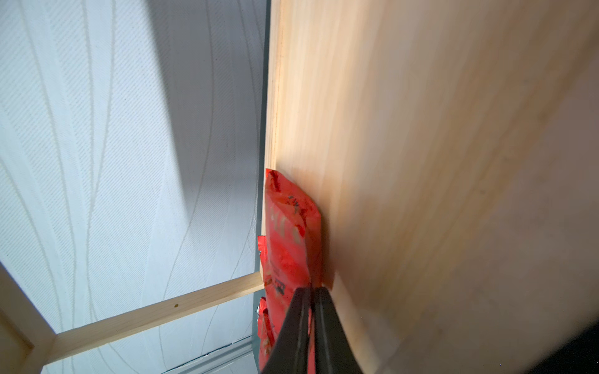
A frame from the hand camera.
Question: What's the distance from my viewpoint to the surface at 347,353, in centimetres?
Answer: 5.9 centimetres

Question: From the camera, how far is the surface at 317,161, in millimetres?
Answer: 117 millimetres

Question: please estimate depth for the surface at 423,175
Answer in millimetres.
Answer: 63 millimetres

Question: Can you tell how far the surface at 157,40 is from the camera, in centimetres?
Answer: 22.5 centimetres

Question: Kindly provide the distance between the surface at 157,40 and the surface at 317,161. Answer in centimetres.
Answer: 23.8 centimetres

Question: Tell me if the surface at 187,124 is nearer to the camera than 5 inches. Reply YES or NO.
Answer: NO

